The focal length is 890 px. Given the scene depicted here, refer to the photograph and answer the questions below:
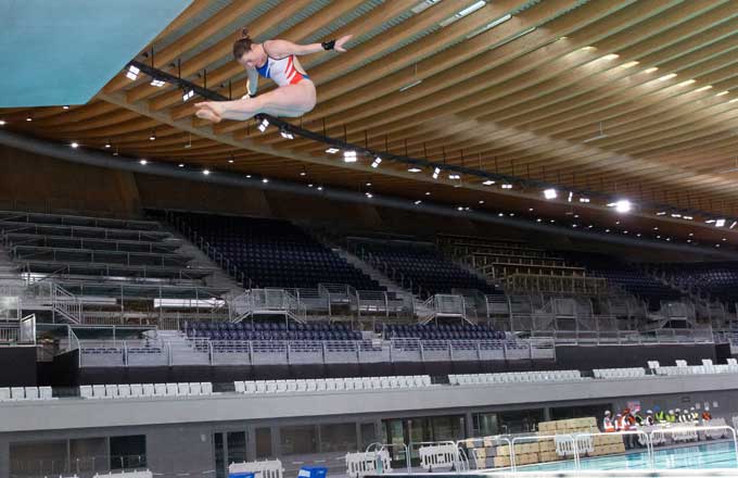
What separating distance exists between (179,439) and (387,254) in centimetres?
1815

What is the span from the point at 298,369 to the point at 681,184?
14.8 meters

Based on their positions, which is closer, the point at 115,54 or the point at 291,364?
the point at 115,54

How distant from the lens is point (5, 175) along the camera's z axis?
96.3ft

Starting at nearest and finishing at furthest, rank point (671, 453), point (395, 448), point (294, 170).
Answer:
point (671, 453), point (395, 448), point (294, 170)

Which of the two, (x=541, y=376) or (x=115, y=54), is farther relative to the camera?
(x=541, y=376)

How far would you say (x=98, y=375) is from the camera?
1958 centimetres

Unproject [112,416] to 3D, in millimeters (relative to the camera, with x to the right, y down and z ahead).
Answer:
(-5113, 3534, 17797)

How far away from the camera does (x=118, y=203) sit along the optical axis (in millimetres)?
31594

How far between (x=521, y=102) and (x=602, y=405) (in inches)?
429

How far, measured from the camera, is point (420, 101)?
2003 cm

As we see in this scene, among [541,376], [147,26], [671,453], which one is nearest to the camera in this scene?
[147,26]

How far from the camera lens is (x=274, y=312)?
25797 mm

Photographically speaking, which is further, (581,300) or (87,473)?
(581,300)

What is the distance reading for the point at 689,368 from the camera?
2862cm

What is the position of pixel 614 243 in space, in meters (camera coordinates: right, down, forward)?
(13.17, 0.26, 47.88)

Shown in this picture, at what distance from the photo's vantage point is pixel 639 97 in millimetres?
19531

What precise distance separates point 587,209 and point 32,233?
21195 mm

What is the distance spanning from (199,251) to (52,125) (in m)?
7.19

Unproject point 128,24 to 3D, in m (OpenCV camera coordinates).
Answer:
(-1.99, -1.77, 7.39)

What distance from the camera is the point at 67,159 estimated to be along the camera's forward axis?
1112 inches

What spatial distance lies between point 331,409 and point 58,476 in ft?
20.9

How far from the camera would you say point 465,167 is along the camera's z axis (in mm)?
25797
